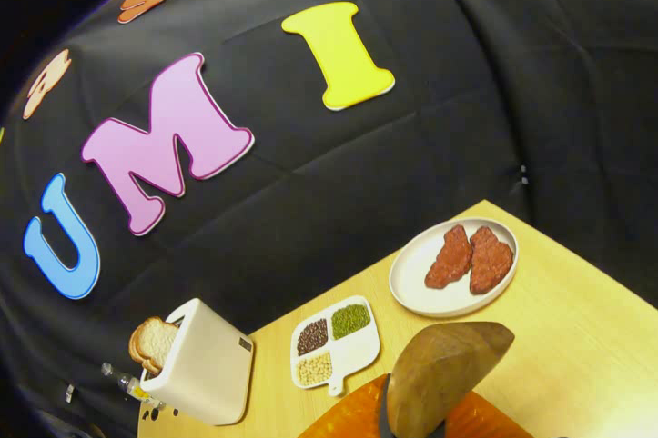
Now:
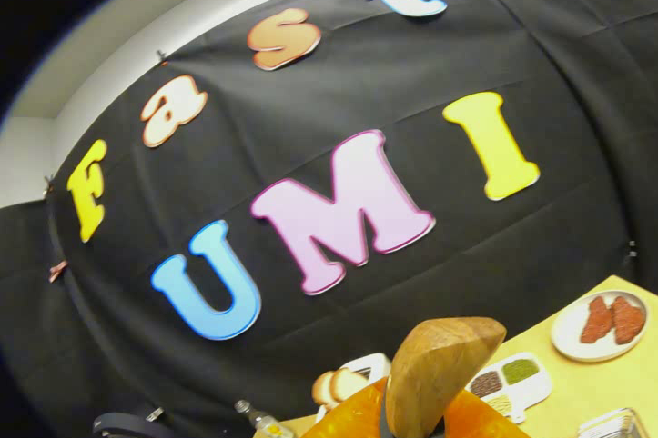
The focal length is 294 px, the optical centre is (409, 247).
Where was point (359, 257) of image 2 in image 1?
[178, 187]
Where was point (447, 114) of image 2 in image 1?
[285, 25]
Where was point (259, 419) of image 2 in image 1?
[125, 381]
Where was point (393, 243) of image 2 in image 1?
[210, 167]
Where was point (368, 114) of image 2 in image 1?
[198, 39]
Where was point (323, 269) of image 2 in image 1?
[145, 206]
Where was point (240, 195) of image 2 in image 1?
[75, 144]
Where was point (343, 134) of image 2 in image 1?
[167, 62]
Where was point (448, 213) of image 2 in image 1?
[273, 128]
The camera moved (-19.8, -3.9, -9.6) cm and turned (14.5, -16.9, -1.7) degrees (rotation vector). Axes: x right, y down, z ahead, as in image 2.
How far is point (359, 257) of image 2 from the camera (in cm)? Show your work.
Match in image 1: (178, 187)
Lens distortion: too large to triangulate
Estimated depth ≈ 66.6 cm
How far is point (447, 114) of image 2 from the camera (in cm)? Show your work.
Match in image 1: (285, 25)
Lens distortion: too large to triangulate
Estimated depth ≈ 66.4 cm
